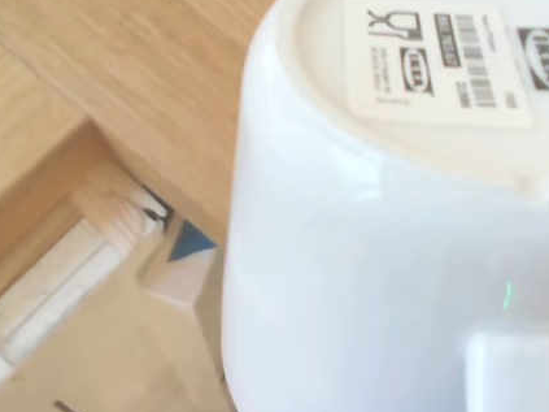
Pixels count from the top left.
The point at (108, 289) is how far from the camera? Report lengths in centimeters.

Looks like 26.0cm.

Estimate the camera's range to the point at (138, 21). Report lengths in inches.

The point at (138, 21) sits about 10.1in away.

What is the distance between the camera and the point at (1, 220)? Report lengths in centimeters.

24.1cm from the camera.

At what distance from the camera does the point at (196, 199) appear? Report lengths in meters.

Approximately 0.233m.

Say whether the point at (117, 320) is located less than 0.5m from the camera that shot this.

Yep.

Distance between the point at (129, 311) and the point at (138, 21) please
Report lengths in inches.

Approximately 4.0in.

